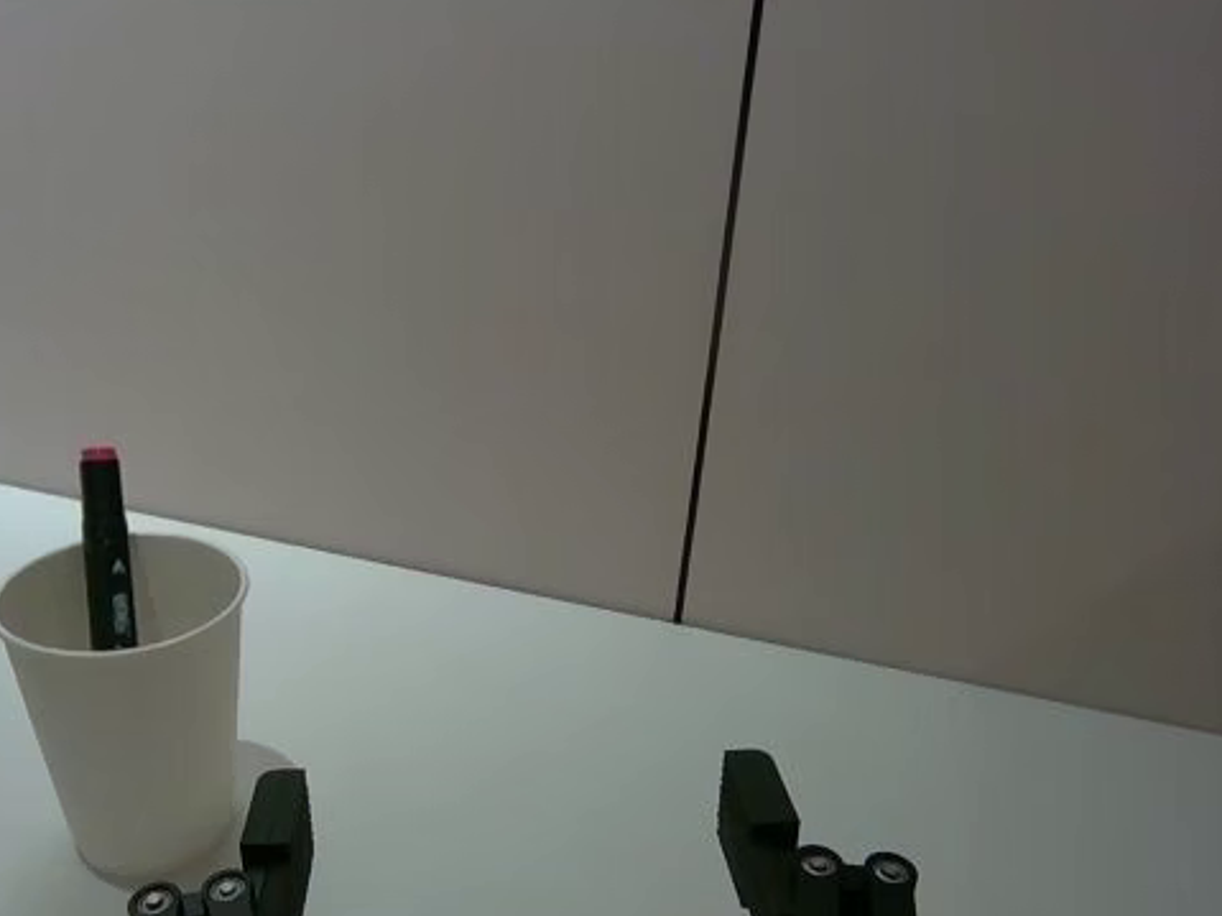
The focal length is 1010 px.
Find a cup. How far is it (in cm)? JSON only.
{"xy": [133, 723], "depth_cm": 34.5}
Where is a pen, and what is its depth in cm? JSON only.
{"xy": [105, 547], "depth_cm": 38.5}
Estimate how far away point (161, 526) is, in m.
0.640
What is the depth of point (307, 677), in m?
0.509
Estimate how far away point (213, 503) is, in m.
0.639
